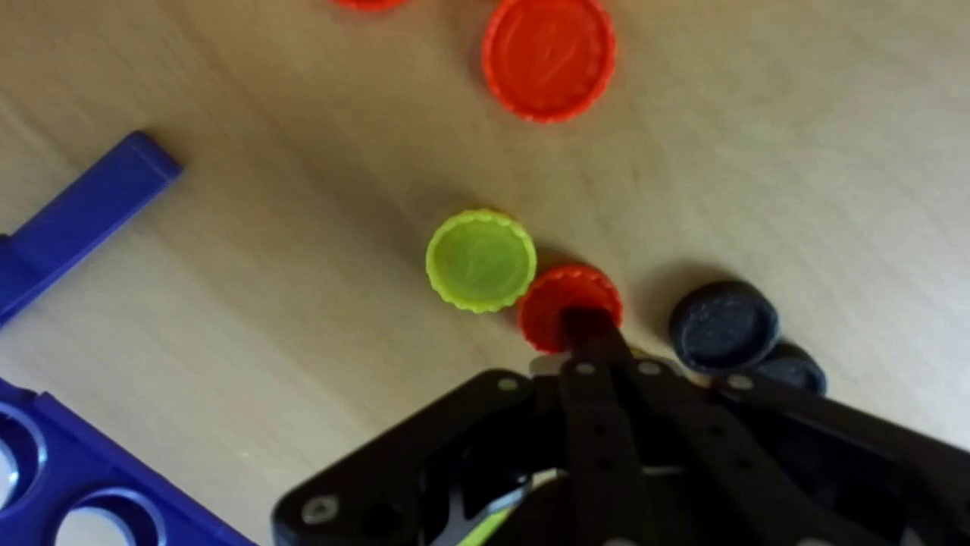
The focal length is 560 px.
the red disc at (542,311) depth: 16.6 cm
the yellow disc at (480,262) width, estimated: 3.1 cm
